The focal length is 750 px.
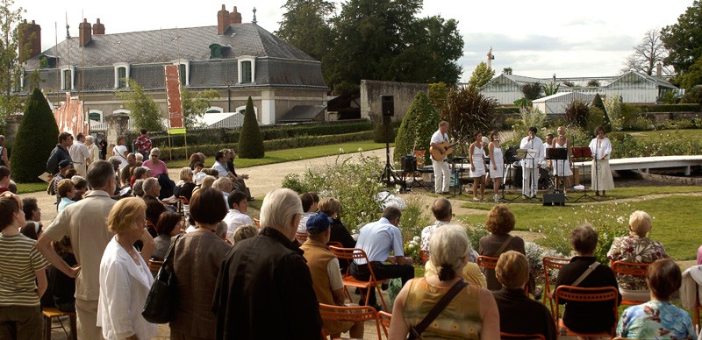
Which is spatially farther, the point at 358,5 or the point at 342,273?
the point at 358,5

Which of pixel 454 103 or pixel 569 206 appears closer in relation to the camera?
pixel 569 206

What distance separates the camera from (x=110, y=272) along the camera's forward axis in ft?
13.9

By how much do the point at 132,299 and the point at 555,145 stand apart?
12.1 m

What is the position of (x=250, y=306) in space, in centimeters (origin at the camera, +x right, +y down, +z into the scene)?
(-47, 64, 353)

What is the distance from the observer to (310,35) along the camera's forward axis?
55688 mm

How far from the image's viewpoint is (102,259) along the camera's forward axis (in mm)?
4391

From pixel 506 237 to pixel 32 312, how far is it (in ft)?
11.4

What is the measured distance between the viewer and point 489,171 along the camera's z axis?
15.1 m

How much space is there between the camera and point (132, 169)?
39.0ft

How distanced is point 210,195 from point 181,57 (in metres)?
41.4

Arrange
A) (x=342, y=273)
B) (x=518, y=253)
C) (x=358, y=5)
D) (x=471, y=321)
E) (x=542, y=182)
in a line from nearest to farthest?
(x=471, y=321)
(x=518, y=253)
(x=342, y=273)
(x=542, y=182)
(x=358, y=5)

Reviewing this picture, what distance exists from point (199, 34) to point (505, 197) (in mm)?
33212

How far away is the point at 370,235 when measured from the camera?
21.5 ft

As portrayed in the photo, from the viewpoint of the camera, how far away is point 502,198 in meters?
15.1

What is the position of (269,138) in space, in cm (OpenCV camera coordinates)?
(-351, -135, 3259)

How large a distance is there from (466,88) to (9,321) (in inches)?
760

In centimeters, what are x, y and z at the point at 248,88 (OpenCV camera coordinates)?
(-570, -457, 4197)

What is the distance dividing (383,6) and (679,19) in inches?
1199

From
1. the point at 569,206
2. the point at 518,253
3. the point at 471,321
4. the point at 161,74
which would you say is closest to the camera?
the point at 471,321

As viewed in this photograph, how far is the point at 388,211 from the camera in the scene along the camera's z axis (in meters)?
6.56

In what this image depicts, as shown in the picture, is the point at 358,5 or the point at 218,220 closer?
the point at 218,220

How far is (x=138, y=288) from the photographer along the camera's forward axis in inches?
170
